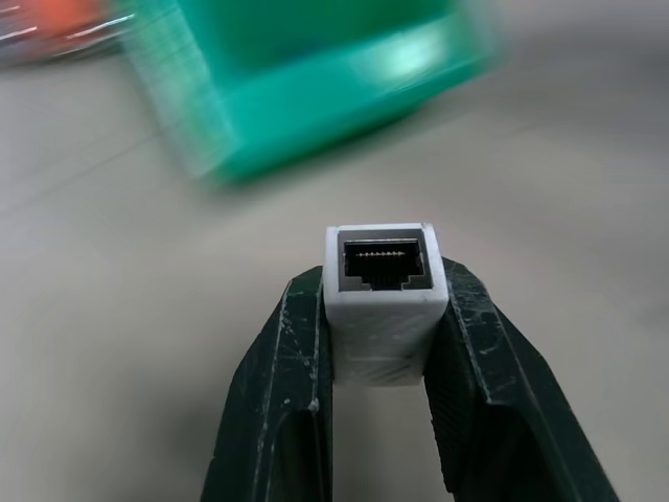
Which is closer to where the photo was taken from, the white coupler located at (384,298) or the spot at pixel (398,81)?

the white coupler located at (384,298)

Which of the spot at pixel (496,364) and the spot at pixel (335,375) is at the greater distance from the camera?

the spot at pixel (335,375)

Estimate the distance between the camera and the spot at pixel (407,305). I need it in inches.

2.7 inches

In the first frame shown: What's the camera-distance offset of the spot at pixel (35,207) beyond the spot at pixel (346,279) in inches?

3.7 inches

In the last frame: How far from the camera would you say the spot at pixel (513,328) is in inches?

2.6 inches

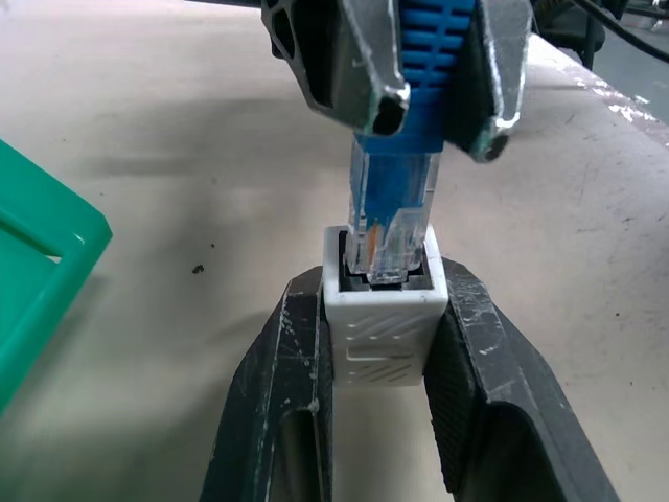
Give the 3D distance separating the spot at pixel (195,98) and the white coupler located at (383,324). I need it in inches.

6.5 inches

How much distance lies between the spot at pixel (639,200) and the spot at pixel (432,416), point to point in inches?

5.7 inches

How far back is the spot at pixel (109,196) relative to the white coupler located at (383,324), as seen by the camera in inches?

2.6 inches

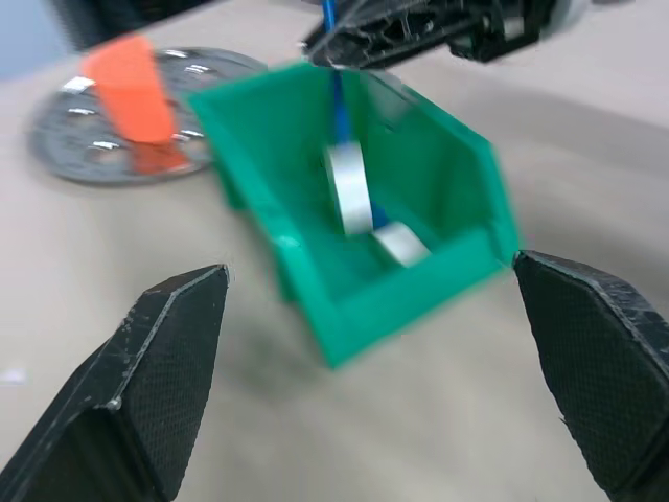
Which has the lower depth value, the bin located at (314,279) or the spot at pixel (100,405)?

the spot at pixel (100,405)

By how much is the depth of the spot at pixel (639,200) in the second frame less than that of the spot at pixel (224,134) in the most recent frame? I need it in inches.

2.8 inches

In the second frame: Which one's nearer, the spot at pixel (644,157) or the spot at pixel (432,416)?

the spot at pixel (432,416)

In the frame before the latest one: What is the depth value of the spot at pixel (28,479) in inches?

3.2 inches

